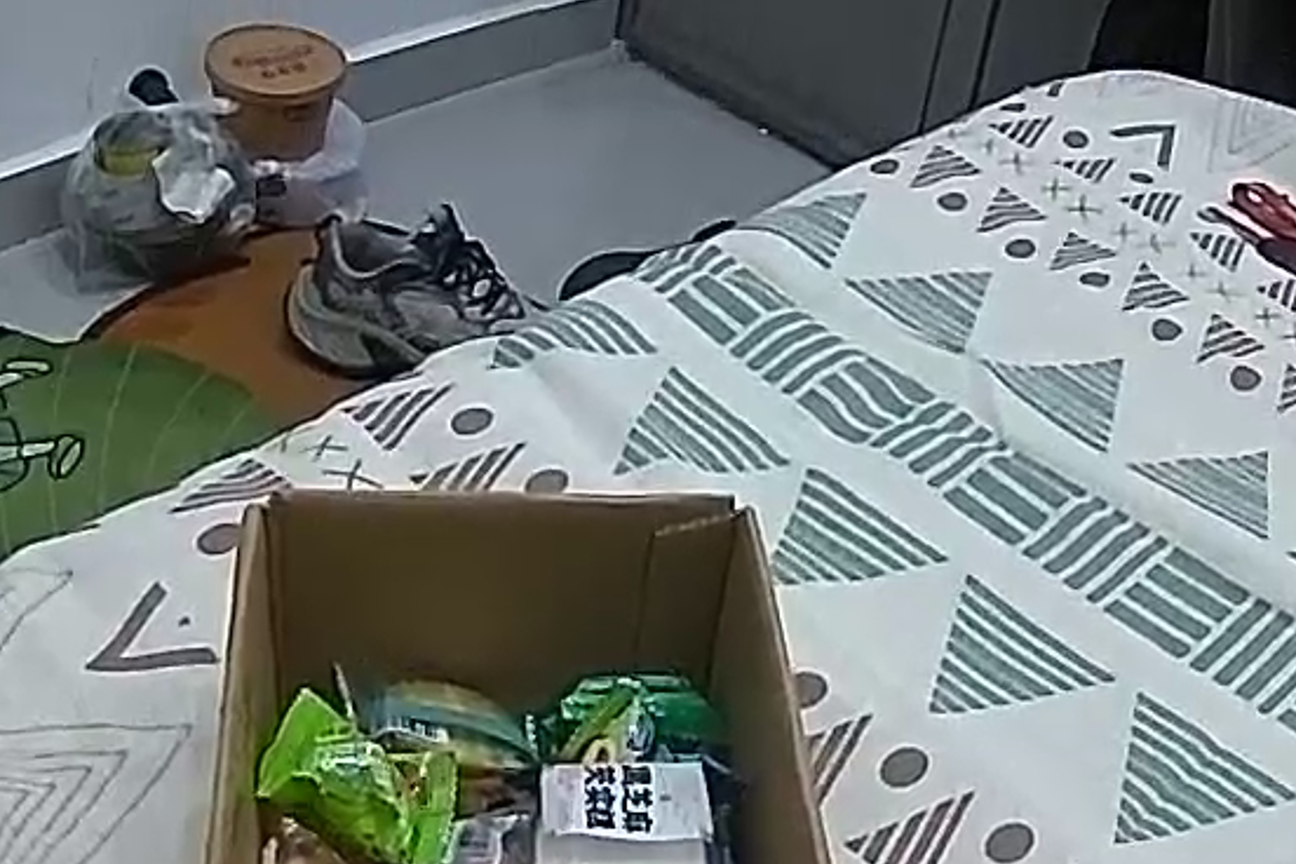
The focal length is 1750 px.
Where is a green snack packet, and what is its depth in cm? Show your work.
Pixel: (386, 806)
Edge pixels: (269, 745), (451, 826)
Apparent span = sqrt((451 - 269)**2 + (826 - 745)**2) = 199 px
Real span ~ 5.8 cm
Depth = focal length * real span / apparent span = 1750 * 5.8 / 199 = 51.0 cm
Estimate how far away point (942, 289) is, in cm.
83.0
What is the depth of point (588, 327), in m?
0.78
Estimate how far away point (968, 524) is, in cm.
70.2
